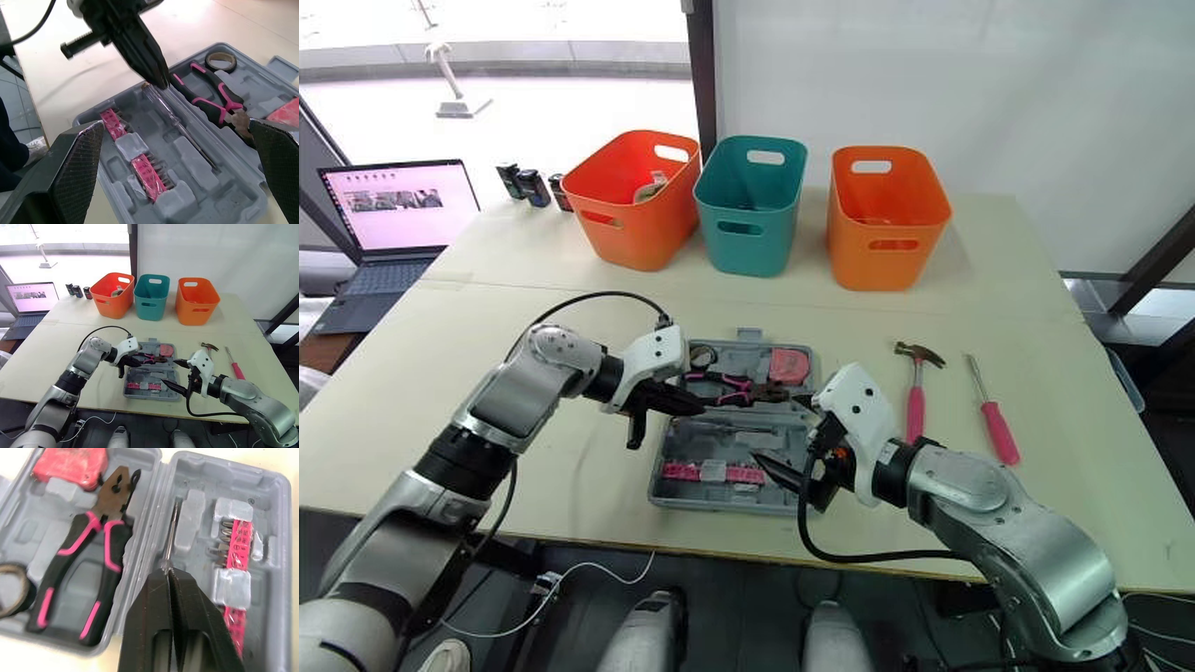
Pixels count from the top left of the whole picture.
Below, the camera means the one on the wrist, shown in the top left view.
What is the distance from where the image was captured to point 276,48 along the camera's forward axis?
329mm

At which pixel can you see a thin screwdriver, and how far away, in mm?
[182, 127], 246 mm

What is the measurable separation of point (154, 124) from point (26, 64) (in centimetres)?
27.6

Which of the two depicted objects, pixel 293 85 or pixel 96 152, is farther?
pixel 293 85

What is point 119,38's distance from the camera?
0.692 feet

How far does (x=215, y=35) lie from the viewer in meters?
0.370

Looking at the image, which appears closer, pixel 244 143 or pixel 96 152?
pixel 96 152

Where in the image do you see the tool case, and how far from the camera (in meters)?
(223,190), 0.197 meters

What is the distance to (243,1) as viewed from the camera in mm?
442

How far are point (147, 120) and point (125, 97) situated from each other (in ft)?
0.144

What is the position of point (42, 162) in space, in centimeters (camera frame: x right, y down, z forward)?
(-3.2, 1.5, 6.5)

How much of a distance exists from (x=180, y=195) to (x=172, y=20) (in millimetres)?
343

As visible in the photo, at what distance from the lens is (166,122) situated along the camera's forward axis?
25.5 cm

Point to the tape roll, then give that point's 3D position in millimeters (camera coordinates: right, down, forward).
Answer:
(220, 60), at (107, -77, 313)

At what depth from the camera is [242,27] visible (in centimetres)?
37.7

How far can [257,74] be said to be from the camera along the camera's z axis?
28.3 centimetres

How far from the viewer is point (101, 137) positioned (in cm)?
9.9

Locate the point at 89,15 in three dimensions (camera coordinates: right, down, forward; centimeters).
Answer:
(-5.7, -9.1, 20.0)

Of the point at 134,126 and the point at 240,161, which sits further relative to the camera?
the point at 134,126

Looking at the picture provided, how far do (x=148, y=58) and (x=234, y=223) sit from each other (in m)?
0.171
